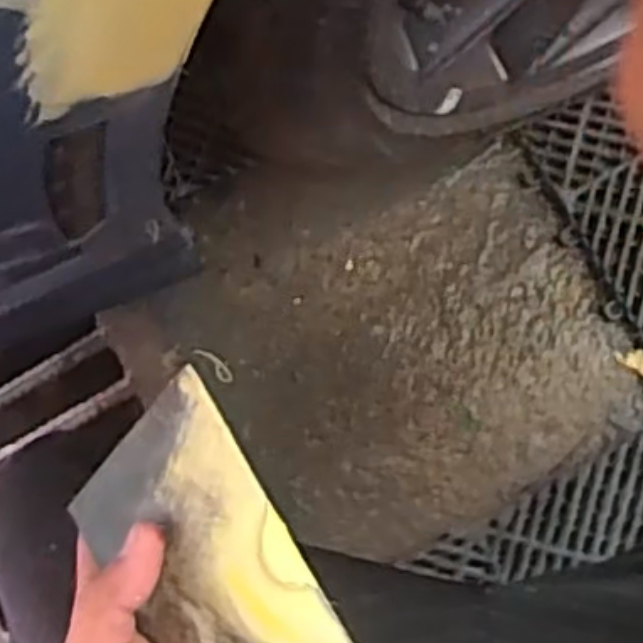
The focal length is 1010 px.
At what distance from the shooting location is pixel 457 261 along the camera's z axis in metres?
0.895

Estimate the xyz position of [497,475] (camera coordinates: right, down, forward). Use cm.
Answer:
(15.3, 13.4, 87.5)

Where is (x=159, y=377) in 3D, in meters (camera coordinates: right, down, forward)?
(-0.149, 0.052, 0.920)

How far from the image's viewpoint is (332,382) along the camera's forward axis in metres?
0.899

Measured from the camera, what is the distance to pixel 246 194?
92.0 centimetres

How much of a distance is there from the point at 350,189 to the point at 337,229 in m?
0.037

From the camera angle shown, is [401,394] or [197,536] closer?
[197,536]

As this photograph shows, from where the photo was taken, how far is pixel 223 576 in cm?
37.5

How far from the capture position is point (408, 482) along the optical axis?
888 mm

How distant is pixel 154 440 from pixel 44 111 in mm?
132

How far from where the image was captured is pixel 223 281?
92.2 centimetres

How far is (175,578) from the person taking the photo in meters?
0.385

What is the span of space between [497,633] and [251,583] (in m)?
0.197

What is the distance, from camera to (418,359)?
2.906ft

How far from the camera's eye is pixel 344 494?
0.904m

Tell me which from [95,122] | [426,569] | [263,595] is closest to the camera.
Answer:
[263,595]

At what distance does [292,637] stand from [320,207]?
1.973 feet

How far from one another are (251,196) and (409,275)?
0.520 ft

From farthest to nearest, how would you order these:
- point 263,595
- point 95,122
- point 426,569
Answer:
point 426,569 → point 95,122 → point 263,595

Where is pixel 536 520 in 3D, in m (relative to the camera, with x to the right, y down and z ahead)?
(0.182, 0.170, 0.852)

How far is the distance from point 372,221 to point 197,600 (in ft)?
1.889

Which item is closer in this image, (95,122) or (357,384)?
(95,122)
